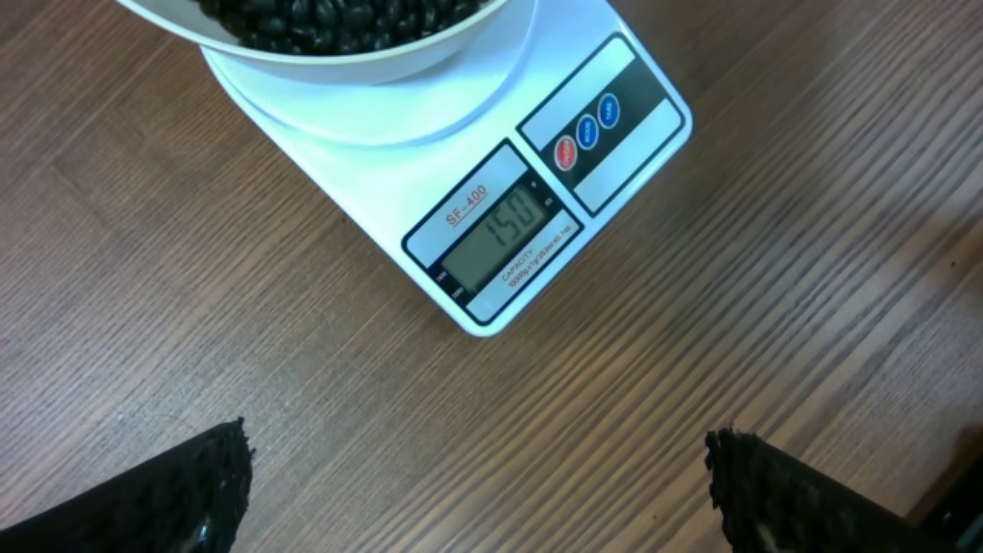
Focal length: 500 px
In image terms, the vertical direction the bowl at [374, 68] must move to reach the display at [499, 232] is down.
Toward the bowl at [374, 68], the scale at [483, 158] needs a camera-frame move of 3.0 cm left, 0.8 cm up and 7.8 cm back.
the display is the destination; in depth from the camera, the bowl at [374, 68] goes farther
